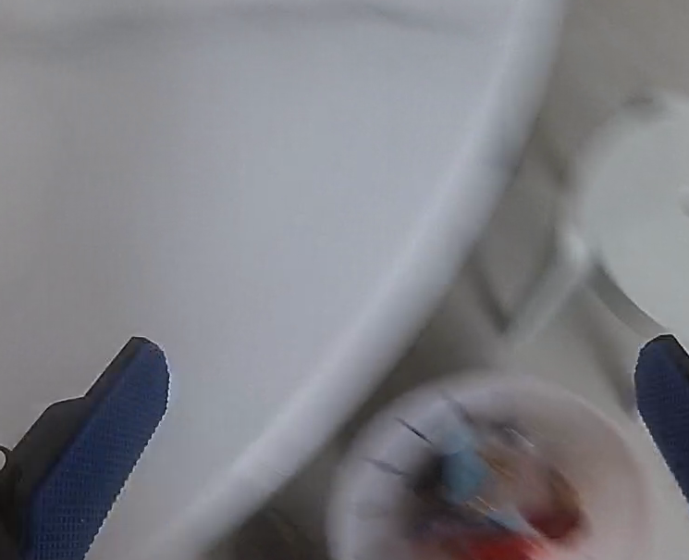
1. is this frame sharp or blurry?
It's blurry, with the background items looking smeared.
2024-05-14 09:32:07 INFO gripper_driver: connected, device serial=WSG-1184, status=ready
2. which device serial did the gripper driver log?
Serial WSG-1184
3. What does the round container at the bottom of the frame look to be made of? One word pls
Plastic
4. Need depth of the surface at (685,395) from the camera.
9.7 cm.
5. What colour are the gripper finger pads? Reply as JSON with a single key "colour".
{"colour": "blue"}
